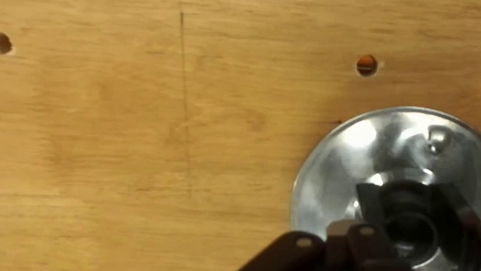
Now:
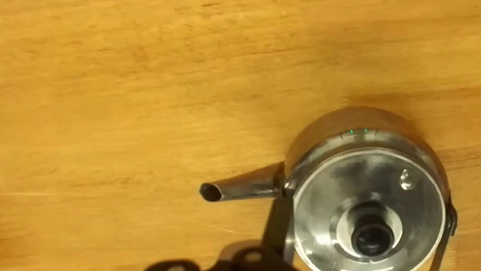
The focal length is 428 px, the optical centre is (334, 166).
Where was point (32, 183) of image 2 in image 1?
out of view
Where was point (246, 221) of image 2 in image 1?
out of view
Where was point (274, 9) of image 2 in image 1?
out of view
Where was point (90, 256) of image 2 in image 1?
out of view
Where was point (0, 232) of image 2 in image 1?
out of view
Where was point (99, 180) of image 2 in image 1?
out of view
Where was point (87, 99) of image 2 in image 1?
out of view
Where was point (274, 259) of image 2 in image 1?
on the gripper
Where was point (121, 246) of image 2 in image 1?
out of view
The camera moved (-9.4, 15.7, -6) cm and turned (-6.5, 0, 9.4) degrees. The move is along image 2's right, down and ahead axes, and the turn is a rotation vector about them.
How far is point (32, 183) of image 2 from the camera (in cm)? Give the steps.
Match in image 1: out of view, so can't triangulate
Depth by eye ~ 32.7 cm
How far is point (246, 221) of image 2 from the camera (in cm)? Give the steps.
Match in image 1: out of view, so can't triangulate
Depth by eye ~ 34.5 cm
